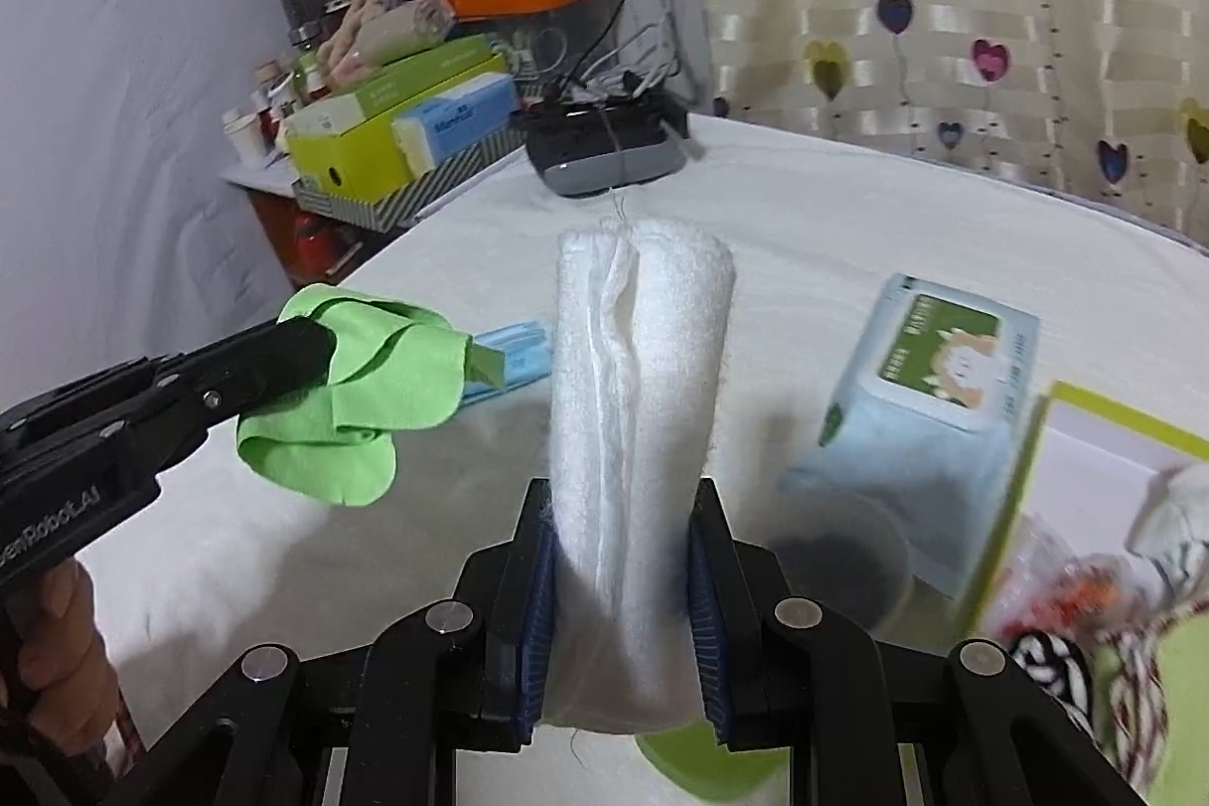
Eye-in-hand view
shallower of the white cloth seen at (x=643, y=294) and the green cloth seen at (x=399, y=371):
white cloth
